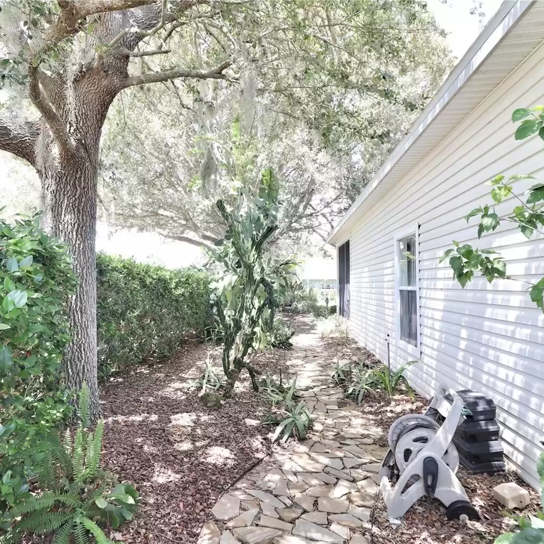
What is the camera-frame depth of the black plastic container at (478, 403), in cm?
298.0
